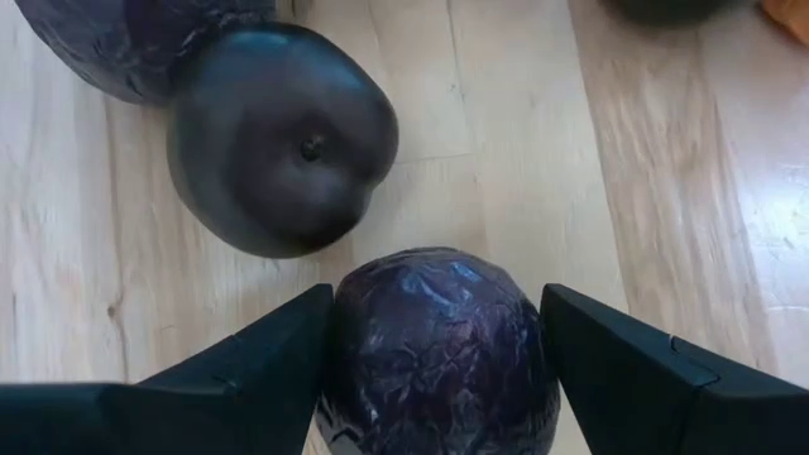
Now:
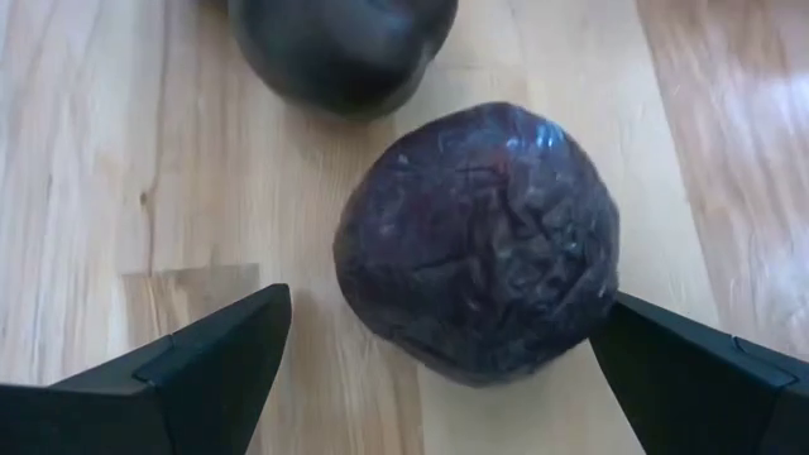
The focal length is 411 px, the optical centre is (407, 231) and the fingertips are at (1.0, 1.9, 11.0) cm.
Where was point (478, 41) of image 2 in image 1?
[427, 131]
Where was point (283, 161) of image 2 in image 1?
[244, 266]
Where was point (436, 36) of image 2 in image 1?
[377, 176]
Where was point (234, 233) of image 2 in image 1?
[203, 339]
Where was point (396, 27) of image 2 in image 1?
[334, 186]
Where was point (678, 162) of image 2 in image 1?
[616, 247]
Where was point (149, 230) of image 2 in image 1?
[121, 342]
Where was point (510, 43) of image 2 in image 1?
[458, 131]
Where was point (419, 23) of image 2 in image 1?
[357, 175]
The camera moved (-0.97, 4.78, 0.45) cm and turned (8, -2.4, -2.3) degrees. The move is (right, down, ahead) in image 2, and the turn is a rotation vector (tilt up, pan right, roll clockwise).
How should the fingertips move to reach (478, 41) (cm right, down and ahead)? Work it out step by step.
Same point in image 1: (427, 131)
Lens distortion: small
Corrected for the turn = (427, 131) rotated by (-8, 2.4, 2.3) degrees = (446, 191)
Disparity in y = 191 - 41 = 150 px
Pixels from centre = 191 - 231 = -40 px
Depth = (focal length * move down - pixels from centre * move ahead) / disparity = (411 * 4.78 - (-40) * 0.45) / 150 = (1964.58 - (-18)) / 150 = 1982.58 / 150 = 13.2 cm
Right of the camera = (x - centre x) * depth / focal length = (478 - 407) * 13.2 / 411 = 2.3 cm
Down from the camera = (y - centre y) * depth / focal length = (41 - 231) * 13.2 / 411 = -6.1 cm
From the fingertips = (right, down, depth) - fingertips = (2.3, -6.1, 13.2) - (1.0, 1.9, 11.0) = (1.3, -8.0, 2.2) cm
Is that point where the fingertips would close? no
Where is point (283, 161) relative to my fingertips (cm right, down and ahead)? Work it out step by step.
Same point in image 1: (244, 266)
Lens distortion: small
Corrected for the turn = (244, 266) rotated by (-8, 2.4, 2.3) degrees = (258, 318)
Disparity in y = 318 - 161 = 157 px
Pixels from centre = 318 - 231 = 87 px
Depth = (focal length * move down - pixels from centre * move ahead) / disparity = (411 * 4.78 - 87 * 0.45) / 157 = (1964.58 - 39.15) / 157 = 1925.43 / 157 = 12.3 cm
Right of the camera = (x - centre x) * depth / focal length = (283 - 407) * 12.3 / 411 = -3.7 cm
Down from the camera = (y - centre y) * depth / focal length = (161 - 231) * 12.3 / 411 = -2.1 cm
From the fingertips = (right, down, depth) - fingertips = (-3.7, -2.1, 12.3) - (1.0, 1.9, 11.0) = (-4.7, -4.0, 1.3) cm
Is that point where the fingertips would close? no
